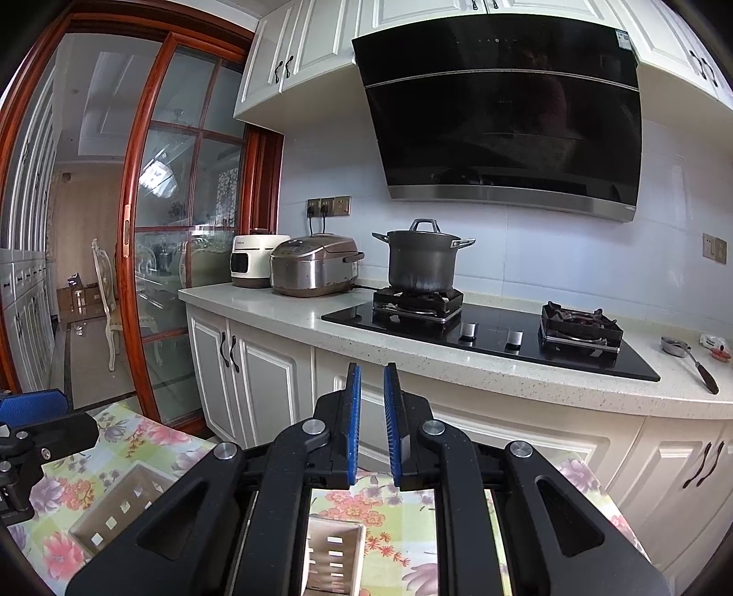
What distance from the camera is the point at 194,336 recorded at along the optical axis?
1.020 m

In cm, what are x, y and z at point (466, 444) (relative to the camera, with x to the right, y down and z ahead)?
(2.8, 4.0, 7.1)

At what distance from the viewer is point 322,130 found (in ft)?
4.035

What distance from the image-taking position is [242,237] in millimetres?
1075

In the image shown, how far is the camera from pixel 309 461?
68 millimetres

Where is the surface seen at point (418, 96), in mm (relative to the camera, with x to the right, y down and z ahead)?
(160, -648, 708)

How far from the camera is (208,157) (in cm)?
114.1

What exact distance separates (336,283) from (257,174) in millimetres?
897

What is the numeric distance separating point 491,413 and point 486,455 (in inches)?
18.05

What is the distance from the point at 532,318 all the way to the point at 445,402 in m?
0.461

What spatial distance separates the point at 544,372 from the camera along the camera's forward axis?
0.408 m

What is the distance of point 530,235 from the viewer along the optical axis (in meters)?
0.856

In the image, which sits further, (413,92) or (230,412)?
(230,412)

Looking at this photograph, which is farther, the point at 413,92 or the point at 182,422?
the point at 182,422

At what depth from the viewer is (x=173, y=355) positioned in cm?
117.1

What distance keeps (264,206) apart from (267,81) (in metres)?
0.700

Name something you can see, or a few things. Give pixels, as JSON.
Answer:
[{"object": "spoon", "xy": [692, 358]}]

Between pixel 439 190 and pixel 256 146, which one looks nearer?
pixel 439 190
